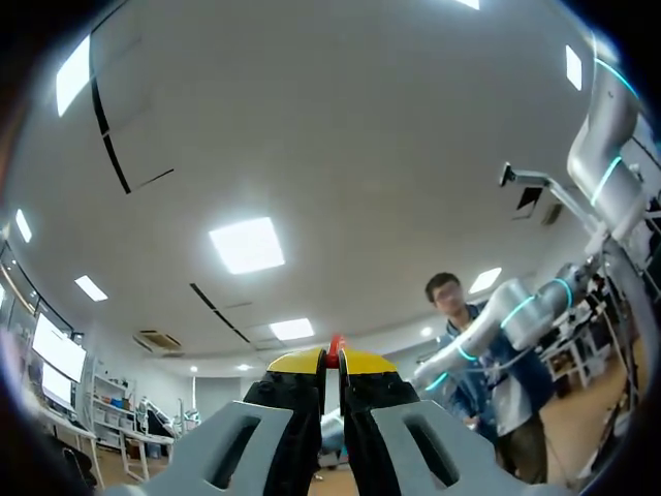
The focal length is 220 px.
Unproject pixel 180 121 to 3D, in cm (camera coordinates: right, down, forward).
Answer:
(-105.1, -90.9, 98.7)

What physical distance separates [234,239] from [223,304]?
1.148 meters

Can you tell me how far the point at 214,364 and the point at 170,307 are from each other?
2.225m

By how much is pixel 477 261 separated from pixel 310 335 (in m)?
3.051

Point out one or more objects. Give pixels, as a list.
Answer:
- red tape (336, 344)

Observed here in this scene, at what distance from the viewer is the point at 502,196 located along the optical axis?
2096 mm

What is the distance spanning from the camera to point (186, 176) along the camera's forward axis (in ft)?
4.239

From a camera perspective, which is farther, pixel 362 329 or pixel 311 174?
pixel 362 329

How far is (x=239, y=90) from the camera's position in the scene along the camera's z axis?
38.53 inches

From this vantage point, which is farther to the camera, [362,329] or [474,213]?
[362,329]

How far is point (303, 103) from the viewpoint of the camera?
115.4 cm

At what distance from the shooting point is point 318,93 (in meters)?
1.116

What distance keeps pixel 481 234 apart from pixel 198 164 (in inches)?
130.86

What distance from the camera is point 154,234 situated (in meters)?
1.530

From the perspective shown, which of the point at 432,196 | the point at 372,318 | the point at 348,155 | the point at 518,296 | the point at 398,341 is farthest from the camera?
the point at 398,341

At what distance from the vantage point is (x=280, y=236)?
75.99 inches

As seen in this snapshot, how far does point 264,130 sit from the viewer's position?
123.8 cm

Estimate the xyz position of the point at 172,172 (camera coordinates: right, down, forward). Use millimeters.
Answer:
(-1227, -632, 1226)
